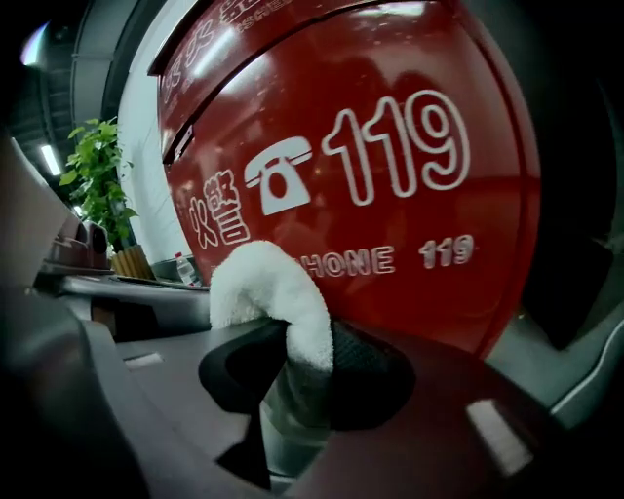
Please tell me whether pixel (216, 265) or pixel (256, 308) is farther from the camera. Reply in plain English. Pixel (216, 265) is the farther one.
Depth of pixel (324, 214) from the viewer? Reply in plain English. Pixel (324, 214) sits about 3.1 in away.
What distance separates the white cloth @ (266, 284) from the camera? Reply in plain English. Depth: 3.4 in.
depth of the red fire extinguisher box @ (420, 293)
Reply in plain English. Approximately 2.8 in.
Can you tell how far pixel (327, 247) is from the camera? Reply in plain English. Depth: 3.3 in.
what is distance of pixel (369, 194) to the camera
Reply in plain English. Around 2.6 in.
